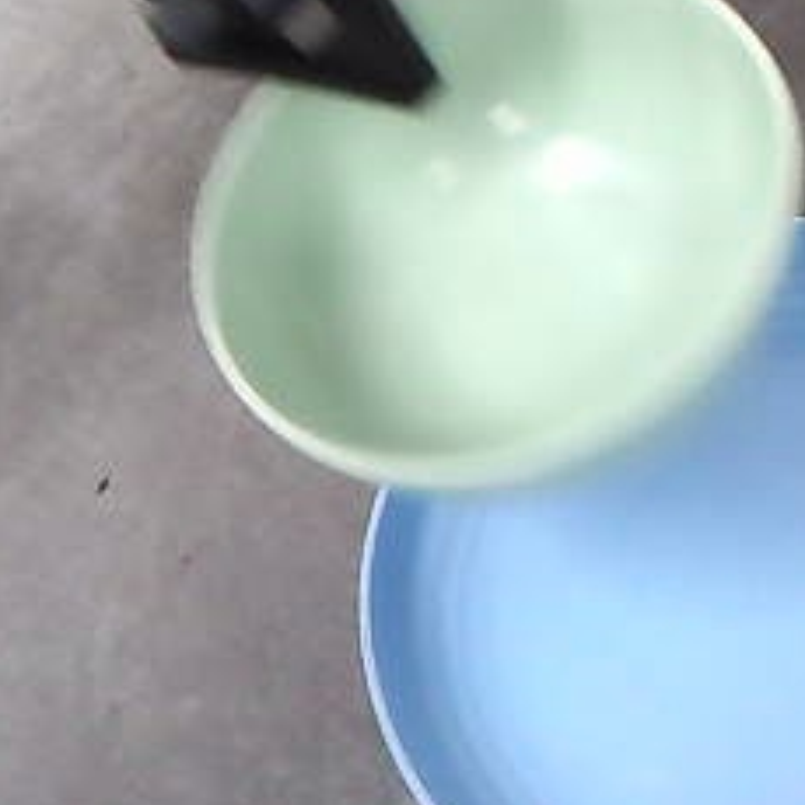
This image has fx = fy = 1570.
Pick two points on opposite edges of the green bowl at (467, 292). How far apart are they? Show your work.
True span ≈ 14.0 cm
Edges: (246, 398), (762, 50)
Apparent span = √((762 - 246)² + (398 - 50)²) = 622 px
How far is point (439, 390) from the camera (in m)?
0.384
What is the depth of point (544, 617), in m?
0.407
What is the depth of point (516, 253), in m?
0.396
